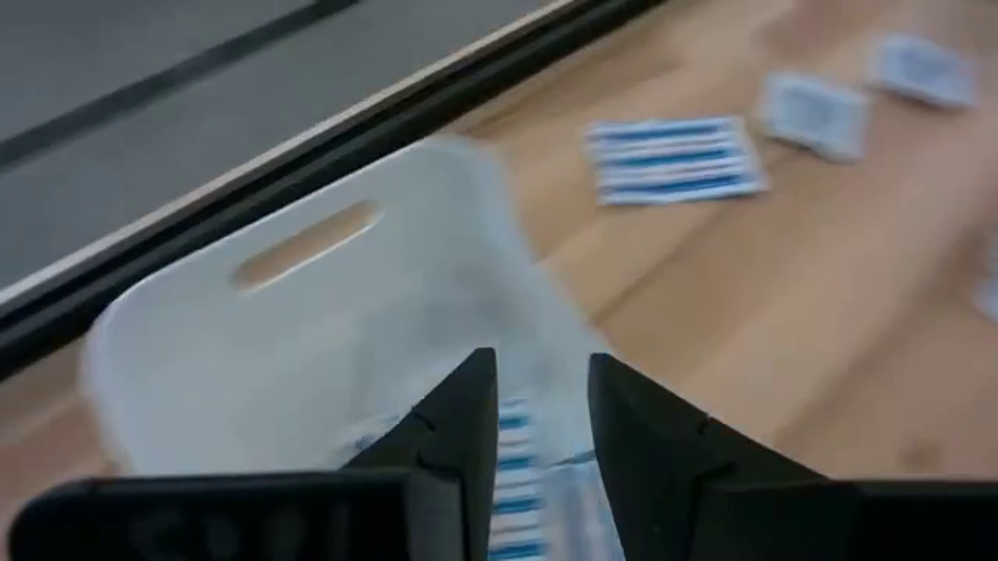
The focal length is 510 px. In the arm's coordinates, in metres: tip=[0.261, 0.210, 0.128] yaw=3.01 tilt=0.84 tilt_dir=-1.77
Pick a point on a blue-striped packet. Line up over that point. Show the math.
Blue-striped packet: at (515, 466)
Going straight down, the gripper lands at: (508, 458)
Offset right in the image: about 0.002 m
Offset up in the image: about -0.003 m
Image right, in the arm's axes = (cos(yaw), sin(yaw)) = (cos(3.01), sin(3.01)) = (-0.991, 0.131)
Image up, in the arm's axes = (-sin(yaw), cos(yaw)) = (-0.131, -0.991)
Move = offset right * image right + offset up * image up = 0.002 * (-0.991, 0.131) + (-0.003) * (-0.131, -0.991) = (-0.002, 0.003) m
Goal = tip + move = (0.261, 0.210) + (-0.002, 0.003) = (0.259, 0.213) m
Length of the move = sqrt((-0.002)^2 + 0.003^2) = 0.004 m
Lined up already (within 0.02 m)? 0.004 < 0.02, so yes
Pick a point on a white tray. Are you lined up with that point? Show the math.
White tray: at (297, 337)
Going straight down, the gripper lands at: (508, 458)
Offset right in the image: about -0.092 m
Offset up in the image: about 0.048 m
Image right, in the arm's axes = (cos(yaw), sin(yaw)) = (cos(3.01), sin(3.01)) = (-0.991, 0.131)
Image up, in the arm's axes = (-sin(yaw), cos(yaw)) = (-0.131, -0.991)
Move = offset right * image right + offset up * image up = -0.092 * (-0.991, 0.131) + 0.048 * (-0.131, -0.991) = (0.085, -0.060) m
Goal = tip + move = (0.261, 0.210) + (0.085, -0.060) = (0.346, 0.150) m
Length of the move = sqrt(0.085^2 + (-0.060)^2) = 0.104 m
Lined up (within 0.02 m)? 0.104 >= 0.02, so no
